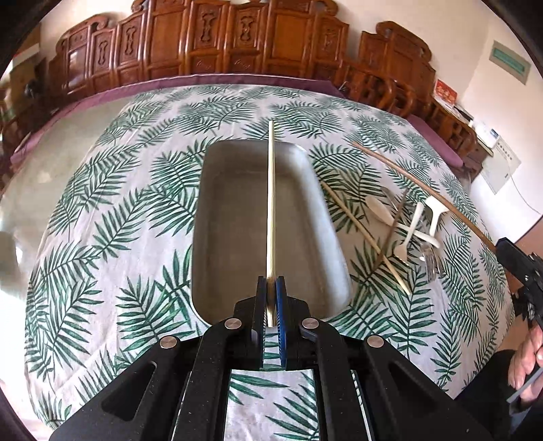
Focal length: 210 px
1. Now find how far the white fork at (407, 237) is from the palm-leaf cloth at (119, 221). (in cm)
Approx. 38.7 cm
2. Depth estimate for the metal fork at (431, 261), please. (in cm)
Approx. 24.4 cm
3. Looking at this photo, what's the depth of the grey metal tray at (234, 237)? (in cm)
Approx. 22.2 cm
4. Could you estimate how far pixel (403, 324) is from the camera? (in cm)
Approx. 19.0 cm
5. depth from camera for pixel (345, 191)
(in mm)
Approx. 293 mm
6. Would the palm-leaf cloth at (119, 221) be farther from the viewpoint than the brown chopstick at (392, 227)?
No
